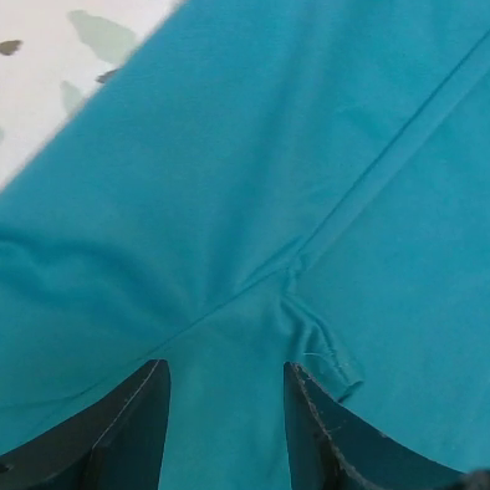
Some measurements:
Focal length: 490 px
Determine if the teal cloth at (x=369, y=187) is positioned left of the end effector. True or false?
Answer: false
What advance is still needed to bring the fingertips level with the teal cloth (centimetres)?
Answer: 10.2 cm
